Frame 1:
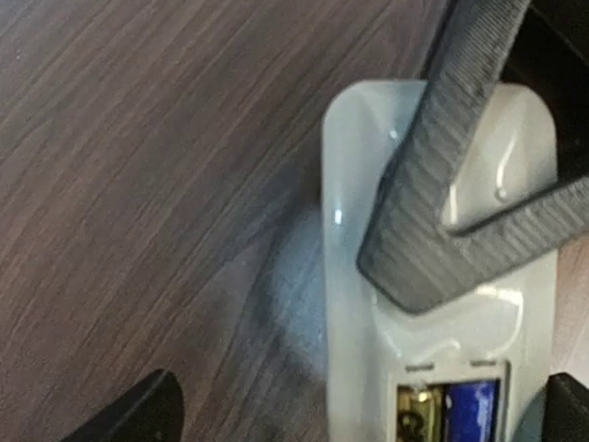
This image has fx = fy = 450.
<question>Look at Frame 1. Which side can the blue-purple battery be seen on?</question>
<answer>Right.</answer>
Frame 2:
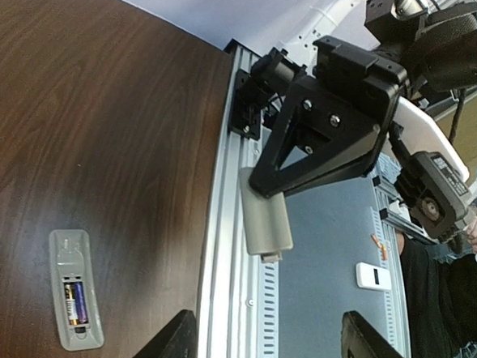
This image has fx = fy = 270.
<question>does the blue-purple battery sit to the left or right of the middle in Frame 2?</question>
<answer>Left.</answer>
